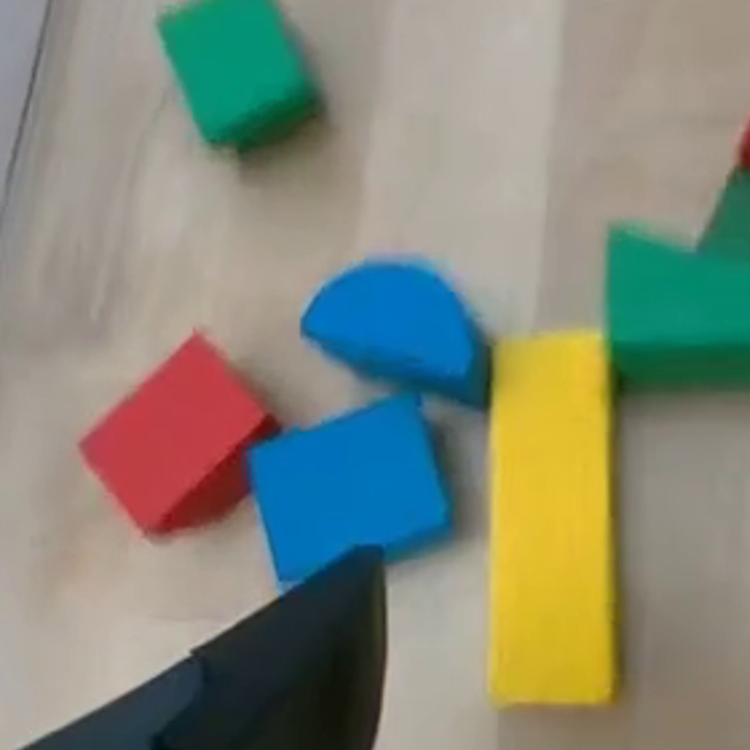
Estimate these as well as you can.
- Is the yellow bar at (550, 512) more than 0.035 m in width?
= No.
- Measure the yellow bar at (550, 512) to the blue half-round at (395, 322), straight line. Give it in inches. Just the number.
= 1.9
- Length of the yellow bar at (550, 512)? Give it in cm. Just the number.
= 7.3
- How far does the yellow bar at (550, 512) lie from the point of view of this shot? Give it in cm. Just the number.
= 17.0
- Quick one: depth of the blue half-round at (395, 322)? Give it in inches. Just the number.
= 6.8
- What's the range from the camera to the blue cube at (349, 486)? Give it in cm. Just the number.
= 17.4
